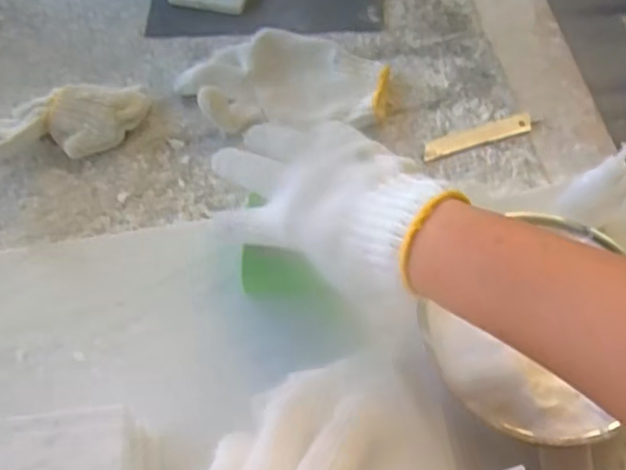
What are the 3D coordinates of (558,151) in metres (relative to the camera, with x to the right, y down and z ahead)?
(0.205, -0.070, 0.519)

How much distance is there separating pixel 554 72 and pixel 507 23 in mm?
71

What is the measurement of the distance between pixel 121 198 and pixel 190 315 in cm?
12.5

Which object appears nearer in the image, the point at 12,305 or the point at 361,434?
the point at 361,434

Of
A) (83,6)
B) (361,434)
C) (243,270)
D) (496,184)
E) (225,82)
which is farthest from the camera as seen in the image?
(83,6)

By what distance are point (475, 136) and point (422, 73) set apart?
8.1cm

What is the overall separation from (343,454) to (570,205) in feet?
0.850

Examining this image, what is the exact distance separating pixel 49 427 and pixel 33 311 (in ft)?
0.412

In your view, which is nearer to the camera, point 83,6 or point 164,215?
point 164,215

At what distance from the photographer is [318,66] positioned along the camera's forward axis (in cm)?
54.4

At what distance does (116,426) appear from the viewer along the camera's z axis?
0.353m

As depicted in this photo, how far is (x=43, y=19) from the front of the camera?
24.39 inches

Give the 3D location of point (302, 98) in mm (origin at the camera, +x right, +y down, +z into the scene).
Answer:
(-9, -118, 535)

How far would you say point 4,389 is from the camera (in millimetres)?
434

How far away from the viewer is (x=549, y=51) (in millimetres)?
565

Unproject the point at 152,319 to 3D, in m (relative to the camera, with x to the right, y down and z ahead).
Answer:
(-0.118, 0.062, 0.456)

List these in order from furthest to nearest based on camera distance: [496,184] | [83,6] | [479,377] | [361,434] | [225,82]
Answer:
1. [83,6]
2. [225,82]
3. [496,184]
4. [479,377]
5. [361,434]

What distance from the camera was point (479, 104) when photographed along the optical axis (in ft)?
1.758

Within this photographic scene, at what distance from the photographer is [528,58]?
0.562 m

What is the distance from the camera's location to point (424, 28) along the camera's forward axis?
22.89 inches

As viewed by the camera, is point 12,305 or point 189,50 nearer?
point 12,305

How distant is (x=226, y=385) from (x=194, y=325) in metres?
0.049

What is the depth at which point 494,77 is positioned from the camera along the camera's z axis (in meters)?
0.551
